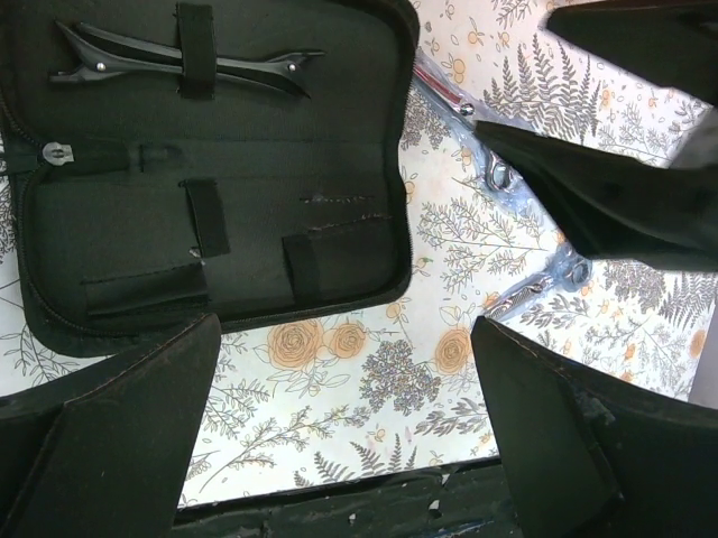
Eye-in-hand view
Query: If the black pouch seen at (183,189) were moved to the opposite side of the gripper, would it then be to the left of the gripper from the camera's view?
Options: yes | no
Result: no
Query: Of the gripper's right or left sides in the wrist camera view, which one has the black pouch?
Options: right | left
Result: left
